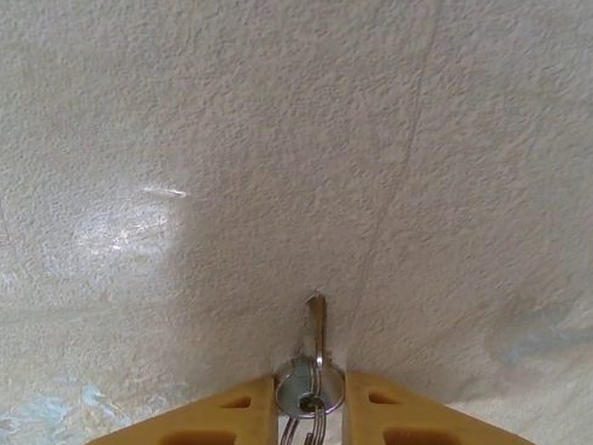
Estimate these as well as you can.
(1) What's the depth of the key at [320, 350] in this frame? A rough figure will do.
Solution: 0.09 m.
(2) How far away does the spot at pixel [272, 152] sit from the point where this was shot? A rough figure will do.
Solution: 0.07 m.
(3) What distance is there between the key at [320, 350] and the table at [106, 122]? A rough figure will do.
Solution: 0.05 m.
(4) From this vantage point, how far off is the table at [106, 122]? A rough figure will do.
Solution: 0.07 m.
(5) camera to the spot at pixel [130, 206] distance pls
A rough figure will do.
Solution: 0.07 m.
